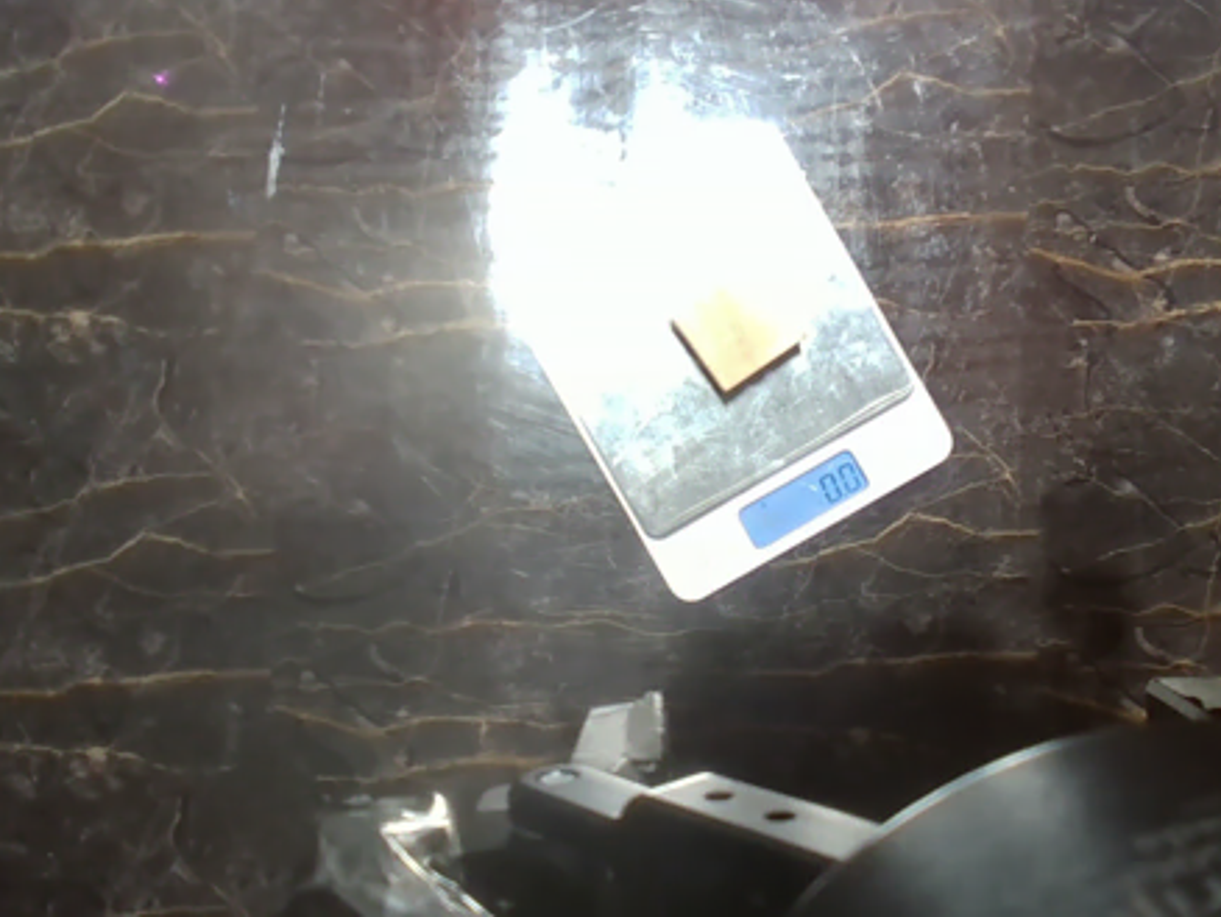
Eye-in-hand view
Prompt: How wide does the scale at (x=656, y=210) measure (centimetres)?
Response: approx. 10.6 centimetres

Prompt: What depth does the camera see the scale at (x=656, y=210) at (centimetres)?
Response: approx. 42.0 centimetres

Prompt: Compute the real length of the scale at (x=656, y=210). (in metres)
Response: approx. 0.174 metres

